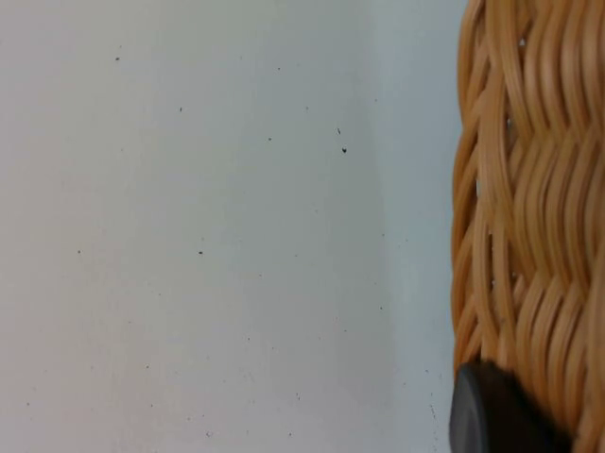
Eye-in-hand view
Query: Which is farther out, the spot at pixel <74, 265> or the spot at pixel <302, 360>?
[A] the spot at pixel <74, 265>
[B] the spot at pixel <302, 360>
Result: B
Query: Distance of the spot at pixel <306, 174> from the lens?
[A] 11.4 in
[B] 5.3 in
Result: A
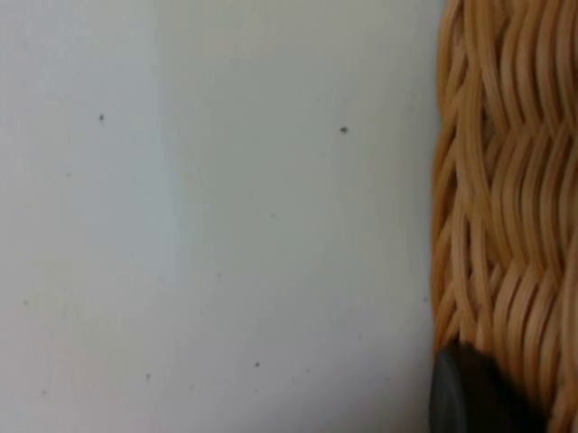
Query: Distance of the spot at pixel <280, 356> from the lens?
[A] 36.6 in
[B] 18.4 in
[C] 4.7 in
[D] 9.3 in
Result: C
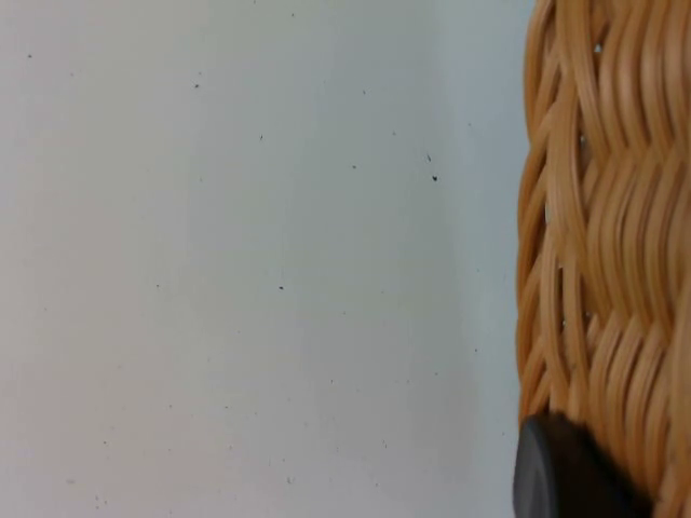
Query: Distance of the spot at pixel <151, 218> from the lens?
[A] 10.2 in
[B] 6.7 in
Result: A
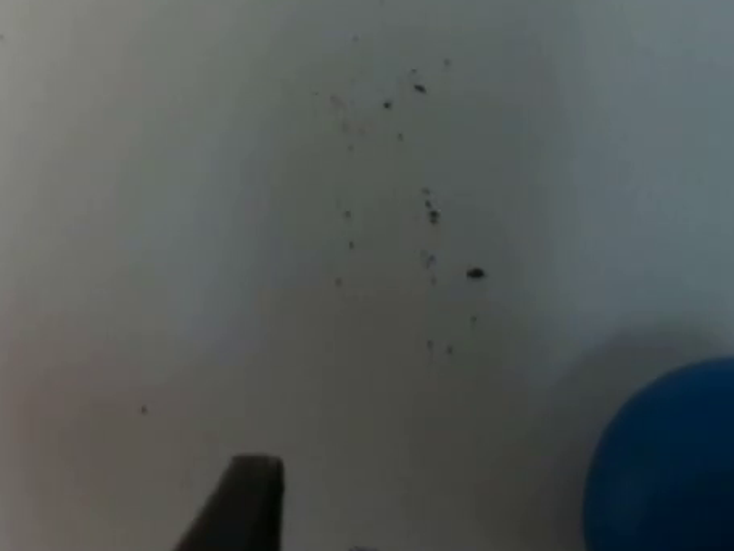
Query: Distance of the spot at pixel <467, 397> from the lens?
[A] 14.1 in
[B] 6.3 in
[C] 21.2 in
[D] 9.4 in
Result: B
